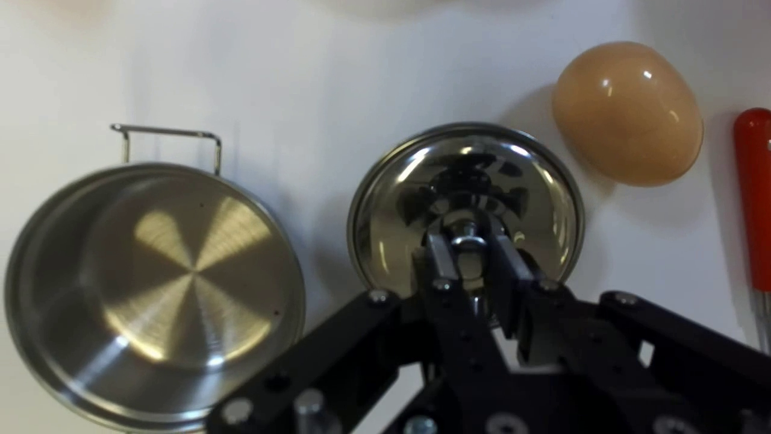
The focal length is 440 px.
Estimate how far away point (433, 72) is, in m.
0.181
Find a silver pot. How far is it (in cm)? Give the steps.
Pixel: (45, 356)
Edges: (47, 389), (248, 195)
Span in pixels = √((248 - 47)² + (389 - 195)²) = 279 px
True span ≈ 9.6 cm
Depth = focal length · true span / span in pixels = 440 · 9.6 / 279 = 15.1 cm
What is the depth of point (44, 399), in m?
0.194
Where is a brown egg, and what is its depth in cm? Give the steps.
Pixel: (629, 115)
Edges: (579, 56), (681, 175)
Span in pixels = √((681 - 579)² + (175 - 56)²) = 157 px
True span ≈ 5.9 cm
Depth = focal length · true span / span in pixels = 440 · 5.9 / 157 = 16.5 cm
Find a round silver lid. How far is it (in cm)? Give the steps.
Pixel: (388, 205)
Edges: (347, 218), (580, 195)
Span in pixels = √((580 - 347)² + (218 - 195)²) = 234 px
True span ≈ 9.2 cm
Depth = focal length · true span / span in pixels = 440 · 9.2 / 234 = 17.3 cm
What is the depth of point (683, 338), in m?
0.105
